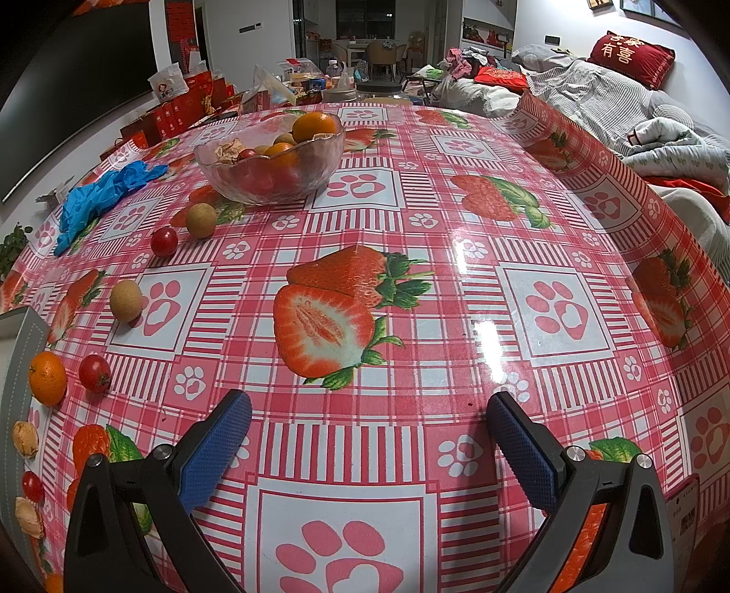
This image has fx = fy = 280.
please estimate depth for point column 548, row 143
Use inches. 11.1 in.
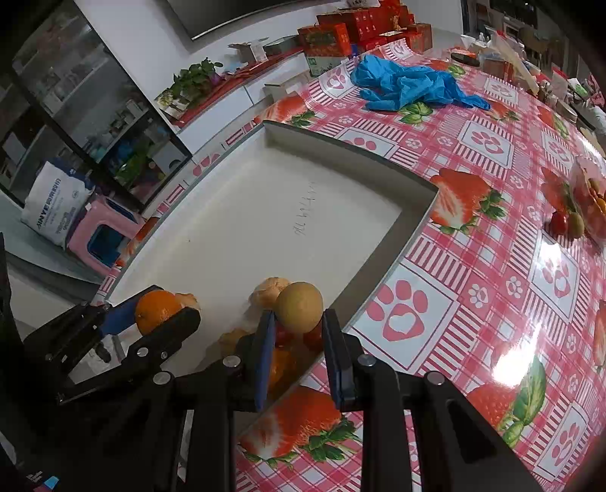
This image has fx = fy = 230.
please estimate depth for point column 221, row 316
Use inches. 7.4 in.
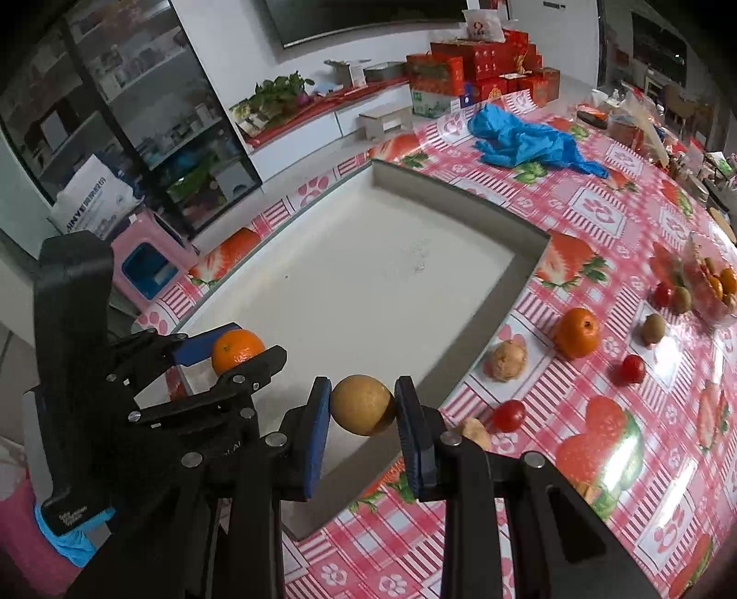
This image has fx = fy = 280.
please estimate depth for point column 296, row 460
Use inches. 2.8 in.
